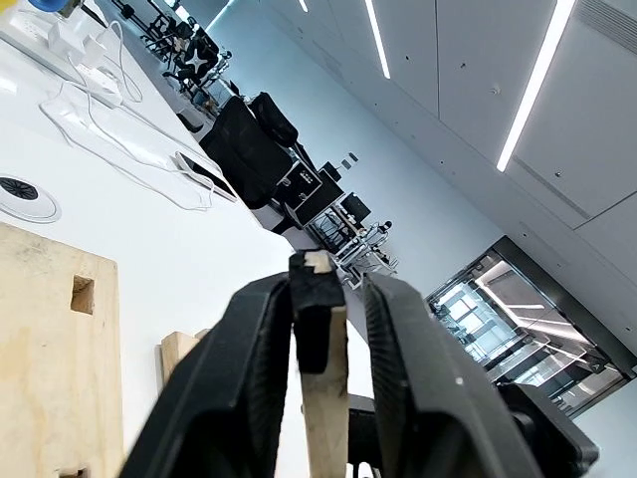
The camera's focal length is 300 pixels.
<question>What distance separates the spot at pixel [328, 377] from the camera?
(1) 0.084 m
(2) 0.376 m
(3) 0.039 m
(4) 0.177 m</question>
<answer>1</answer>
<question>What's the camera's distance to the spot at pixel [14, 178]?
(1) 0.162 m
(2) 0.266 m</question>
<answer>2</answer>
<question>Compare the depth of the spot at pixel [160, 113] and the spot at pixel [166, 189]; which is closer to the camera?
(1) the spot at pixel [166, 189]
(2) the spot at pixel [160, 113]</question>
<answer>1</answer>
